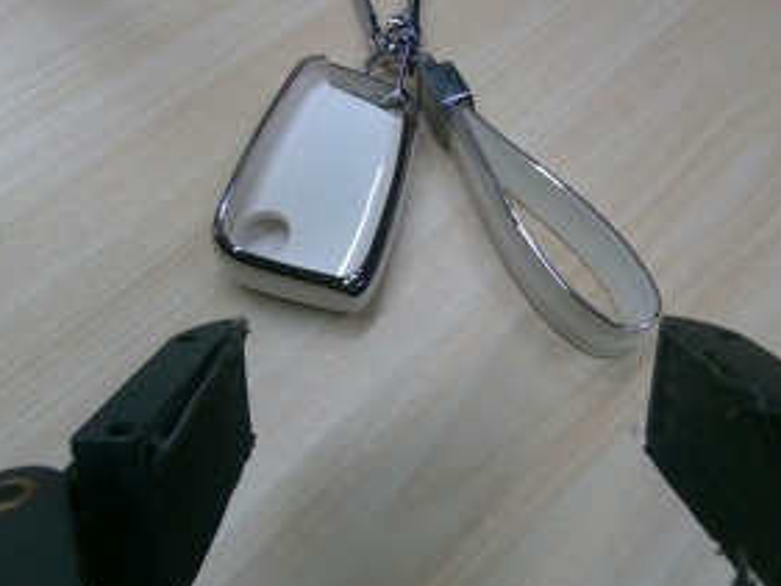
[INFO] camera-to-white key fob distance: 6 inches
